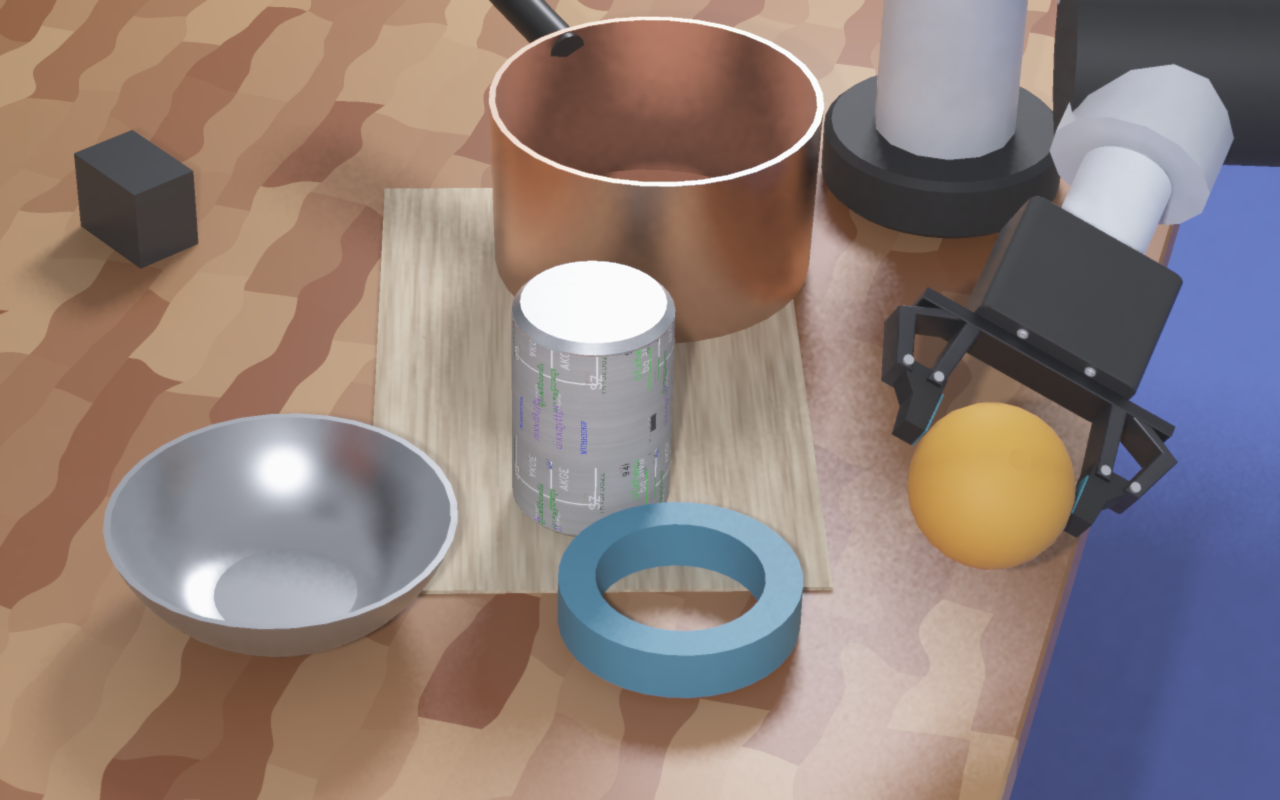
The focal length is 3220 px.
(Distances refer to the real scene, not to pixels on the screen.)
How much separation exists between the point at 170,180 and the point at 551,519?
1.030 ft

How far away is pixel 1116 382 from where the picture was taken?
140.1cm

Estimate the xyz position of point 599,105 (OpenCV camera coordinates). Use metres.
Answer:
(-0.022, -0.158, 1.723)

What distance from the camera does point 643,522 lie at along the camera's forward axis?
1463mm

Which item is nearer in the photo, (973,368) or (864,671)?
(864,671)

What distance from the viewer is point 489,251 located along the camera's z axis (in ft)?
5.54

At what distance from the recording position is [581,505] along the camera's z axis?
4.843ft

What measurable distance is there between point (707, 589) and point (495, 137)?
28.7 cm

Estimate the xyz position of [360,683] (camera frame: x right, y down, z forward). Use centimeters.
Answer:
(-12.2, 12.4, 140.8)

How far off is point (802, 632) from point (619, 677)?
9.2cm

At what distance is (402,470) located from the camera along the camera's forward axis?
1.47 metres

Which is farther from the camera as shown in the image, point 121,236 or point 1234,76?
point 121,236

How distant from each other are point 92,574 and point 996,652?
1.347 feet

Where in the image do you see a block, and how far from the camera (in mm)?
[136,198], 1649 mm

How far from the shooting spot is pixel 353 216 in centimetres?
171.9

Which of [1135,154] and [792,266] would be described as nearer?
[1135,154]

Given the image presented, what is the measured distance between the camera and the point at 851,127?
5.696 feet

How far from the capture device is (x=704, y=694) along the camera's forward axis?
140.2 cm
